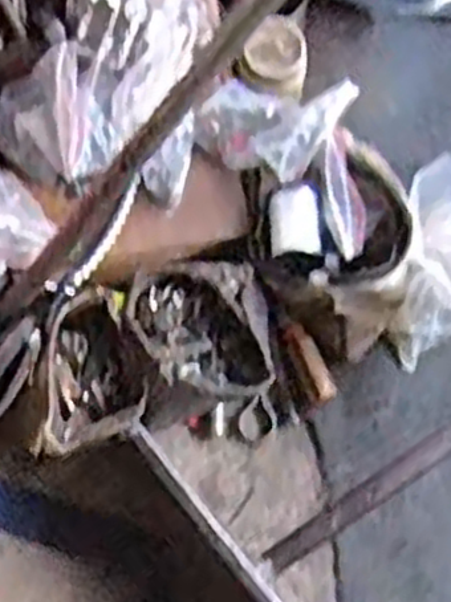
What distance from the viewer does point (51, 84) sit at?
0.634 meters

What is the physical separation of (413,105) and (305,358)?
21.7 centimetres

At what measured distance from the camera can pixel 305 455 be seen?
0.703 m

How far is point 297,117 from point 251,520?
10.94 inches

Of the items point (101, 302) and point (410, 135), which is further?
point (410, 135)

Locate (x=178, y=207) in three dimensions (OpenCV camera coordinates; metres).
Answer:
(-0.032, -0.061, 0.661)

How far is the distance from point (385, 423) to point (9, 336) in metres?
0.279

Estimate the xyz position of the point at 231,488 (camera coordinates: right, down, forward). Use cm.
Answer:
(0.4, 13.5, 68.5)

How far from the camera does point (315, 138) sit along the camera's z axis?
649 millimetres

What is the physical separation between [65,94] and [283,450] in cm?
28.7

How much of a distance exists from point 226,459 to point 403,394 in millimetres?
140

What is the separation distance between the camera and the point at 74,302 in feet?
2.113

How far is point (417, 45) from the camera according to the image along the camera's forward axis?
0.776m

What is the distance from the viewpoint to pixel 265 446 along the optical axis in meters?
0.699

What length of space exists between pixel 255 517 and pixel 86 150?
277mm

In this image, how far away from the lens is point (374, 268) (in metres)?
0.628

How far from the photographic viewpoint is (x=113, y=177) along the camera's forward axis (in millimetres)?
545

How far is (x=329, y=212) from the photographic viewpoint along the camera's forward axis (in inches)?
25.55

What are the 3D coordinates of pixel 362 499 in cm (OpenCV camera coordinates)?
(8.9, 12.8, 61.9)
